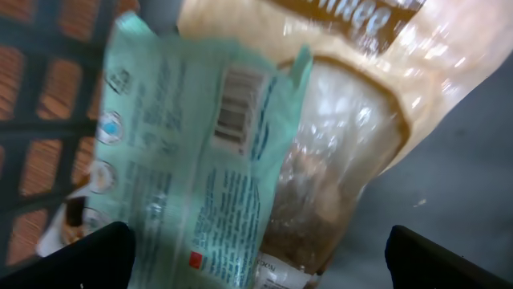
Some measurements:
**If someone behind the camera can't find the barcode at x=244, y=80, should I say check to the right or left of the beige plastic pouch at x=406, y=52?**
Left.

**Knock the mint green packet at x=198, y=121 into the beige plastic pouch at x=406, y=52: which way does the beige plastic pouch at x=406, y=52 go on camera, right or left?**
Right.

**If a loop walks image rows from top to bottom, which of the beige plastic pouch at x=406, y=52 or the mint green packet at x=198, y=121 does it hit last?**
The mint green packet.

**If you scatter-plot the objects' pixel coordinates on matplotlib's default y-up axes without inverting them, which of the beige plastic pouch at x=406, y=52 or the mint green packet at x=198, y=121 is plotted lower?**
The beige plastic pouch.

